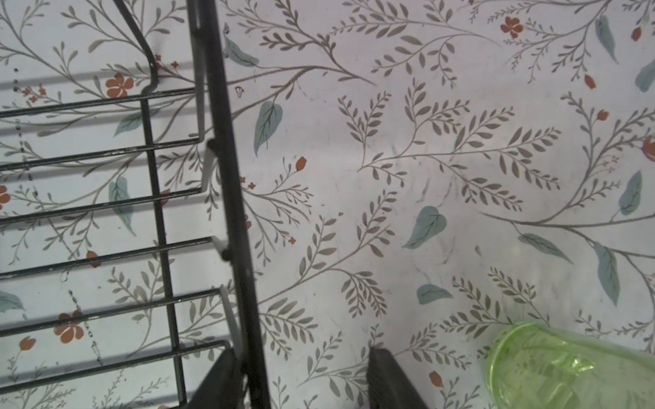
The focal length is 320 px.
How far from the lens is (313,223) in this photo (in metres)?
0.20

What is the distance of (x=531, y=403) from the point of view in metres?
0.18

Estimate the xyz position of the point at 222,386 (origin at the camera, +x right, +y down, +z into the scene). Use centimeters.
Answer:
(-2.5, 4.0, 7.6)

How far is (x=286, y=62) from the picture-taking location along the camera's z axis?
0.651 ft

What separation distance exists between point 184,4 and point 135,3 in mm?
29

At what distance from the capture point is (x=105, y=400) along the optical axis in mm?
179

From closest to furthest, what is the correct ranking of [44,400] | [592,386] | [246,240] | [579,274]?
[246,240] → [592,386] → [44,400] → [579,274]

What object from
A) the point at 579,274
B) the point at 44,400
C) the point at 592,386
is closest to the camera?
the point at 592,386

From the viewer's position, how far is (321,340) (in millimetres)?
200

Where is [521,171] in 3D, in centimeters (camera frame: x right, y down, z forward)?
(12.8, -2.1, 22.3)

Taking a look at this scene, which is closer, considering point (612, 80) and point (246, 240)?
point (246, 240)

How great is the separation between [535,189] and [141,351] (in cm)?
26.4

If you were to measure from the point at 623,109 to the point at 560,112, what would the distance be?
1.89 inches

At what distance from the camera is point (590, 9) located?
234 mm

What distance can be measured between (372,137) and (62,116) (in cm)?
18.8

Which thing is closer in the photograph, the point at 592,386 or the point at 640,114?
the point at 592,386

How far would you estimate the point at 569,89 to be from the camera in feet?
0.75

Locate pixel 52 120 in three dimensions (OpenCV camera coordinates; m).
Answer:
(-0.162, -0.046, 0.176)

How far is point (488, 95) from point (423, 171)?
2.67 inches

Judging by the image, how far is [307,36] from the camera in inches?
7.91

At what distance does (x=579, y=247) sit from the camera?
22.8 cm

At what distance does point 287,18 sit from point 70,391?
0.24 metres
